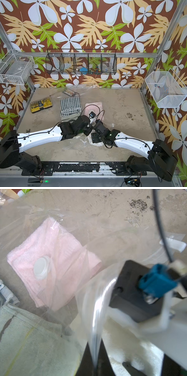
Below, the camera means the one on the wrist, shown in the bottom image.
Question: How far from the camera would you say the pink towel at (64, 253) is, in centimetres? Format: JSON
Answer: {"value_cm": 25.4}

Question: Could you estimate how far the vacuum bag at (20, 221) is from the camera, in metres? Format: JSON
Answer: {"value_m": 0.345}

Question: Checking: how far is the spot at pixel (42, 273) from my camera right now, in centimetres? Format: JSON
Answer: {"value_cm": 23.7}

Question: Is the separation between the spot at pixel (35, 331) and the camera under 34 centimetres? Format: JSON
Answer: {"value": true}

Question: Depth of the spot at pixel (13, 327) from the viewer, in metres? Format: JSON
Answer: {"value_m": 0.214}

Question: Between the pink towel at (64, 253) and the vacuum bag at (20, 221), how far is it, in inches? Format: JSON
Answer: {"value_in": 8.9}

